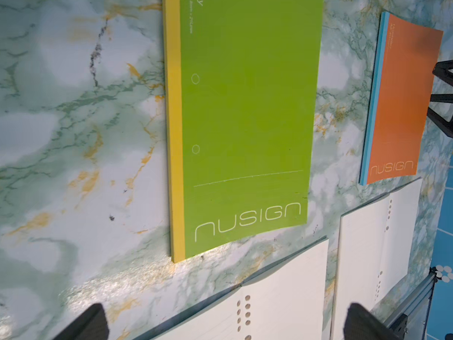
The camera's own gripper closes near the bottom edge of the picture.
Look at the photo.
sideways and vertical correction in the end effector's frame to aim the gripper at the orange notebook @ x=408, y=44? Right 0.271 metres, up 0.085 metres.
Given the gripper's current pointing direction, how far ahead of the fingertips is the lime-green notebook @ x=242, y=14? 0.162 metres.
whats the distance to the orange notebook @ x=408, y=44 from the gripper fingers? 0.443 metres.
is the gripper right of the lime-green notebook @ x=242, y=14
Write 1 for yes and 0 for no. 0
